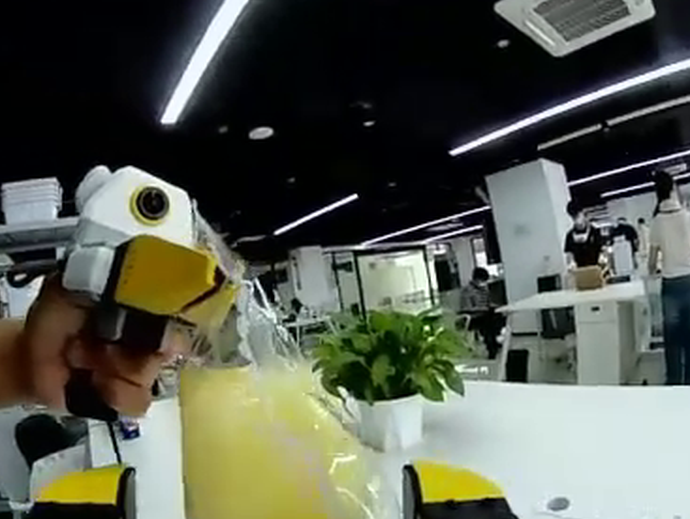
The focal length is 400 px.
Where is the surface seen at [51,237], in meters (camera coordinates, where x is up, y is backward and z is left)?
(0.185, -2.045, 1.867)

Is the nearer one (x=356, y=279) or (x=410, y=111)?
(x=410, y=111)

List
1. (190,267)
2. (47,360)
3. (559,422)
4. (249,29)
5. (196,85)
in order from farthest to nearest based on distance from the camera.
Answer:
(196,85), (249,29), (559,422), (47,360), (190,267)

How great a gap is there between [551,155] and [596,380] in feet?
12.433

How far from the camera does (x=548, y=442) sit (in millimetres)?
690

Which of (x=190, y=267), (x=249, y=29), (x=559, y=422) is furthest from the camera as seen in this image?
(x=249, y=29)

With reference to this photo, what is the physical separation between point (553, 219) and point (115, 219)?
18.799 feet

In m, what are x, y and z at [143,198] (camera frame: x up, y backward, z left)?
(0.040, -0.221, 0.122)

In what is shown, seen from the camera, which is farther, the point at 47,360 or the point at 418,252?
the point at 418,252

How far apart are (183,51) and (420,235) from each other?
440.3 cm

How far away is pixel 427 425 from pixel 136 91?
2.750 metres

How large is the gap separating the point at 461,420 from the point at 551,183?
5228 millimetres

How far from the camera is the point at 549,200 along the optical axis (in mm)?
5033

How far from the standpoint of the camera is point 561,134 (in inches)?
179.88

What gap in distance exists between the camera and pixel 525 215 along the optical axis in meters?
5.318

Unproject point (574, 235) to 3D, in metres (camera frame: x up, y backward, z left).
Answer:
(0.304, -3.784, -2.512)

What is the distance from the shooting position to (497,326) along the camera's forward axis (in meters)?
4.560

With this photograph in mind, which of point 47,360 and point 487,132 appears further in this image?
point 487,132

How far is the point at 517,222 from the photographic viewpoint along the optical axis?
5.412 m

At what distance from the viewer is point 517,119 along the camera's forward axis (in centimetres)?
370.8

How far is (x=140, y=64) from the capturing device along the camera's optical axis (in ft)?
6.929

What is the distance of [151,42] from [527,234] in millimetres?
5132

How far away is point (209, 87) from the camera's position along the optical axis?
2623 millimetres
